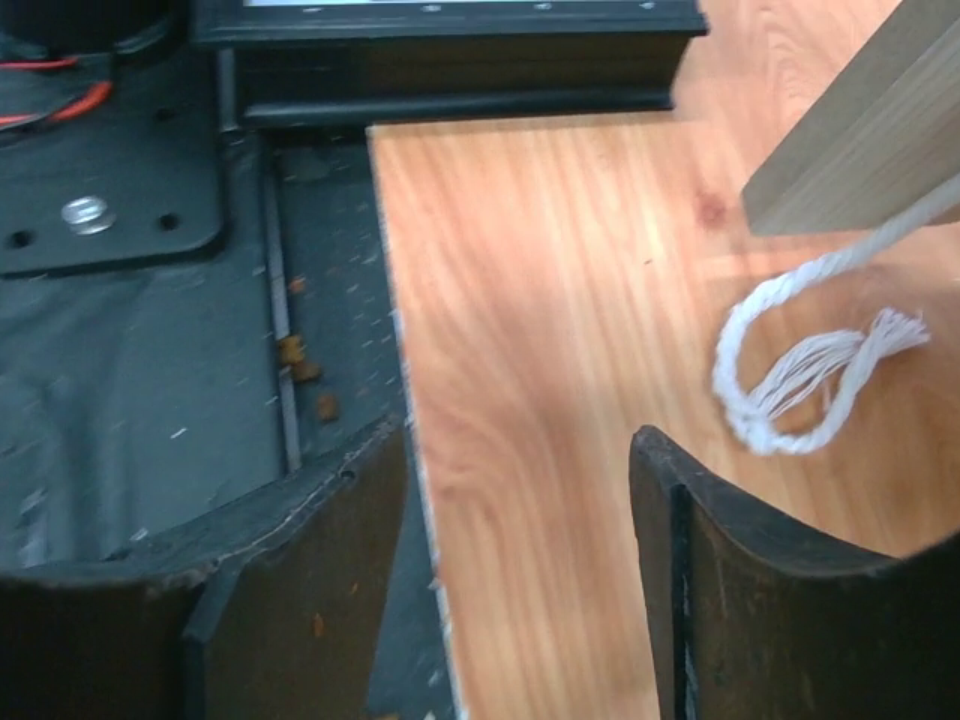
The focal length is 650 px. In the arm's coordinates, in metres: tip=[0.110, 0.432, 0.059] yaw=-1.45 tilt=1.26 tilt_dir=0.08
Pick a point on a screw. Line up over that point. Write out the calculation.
Screw: pixel (87, 216)
Going straight down, the gripper lands at: (502, 473)
Gap right in the image ≈ -0.129 m
Gap up in the image ≈ 0.073 m
Image right, in the arm's axes = (cos(yaw), sin(yaw)) = (cos(-1.45), sin(-1.45)) = (0.121, -0.993)
Image up, in the arm's axes = (-sin(yaw), cos(yaw)) = (0.993, 0.121)
Move = gap right × image right + gap up × image up = -0.129 × (0.121, -0.993) + 0.073 × (0.993, 0.121) = (0.057, 0.137) m
Target = tip + move = (0.110, 0.432) + (0.057, 0.137) = (0.167, 0.569) m
Length of the move = √(0.057² + 0.137²) = 0.148 m
Lined up already (within 0.02 m)? 0.148 ≥ 0.02, so no
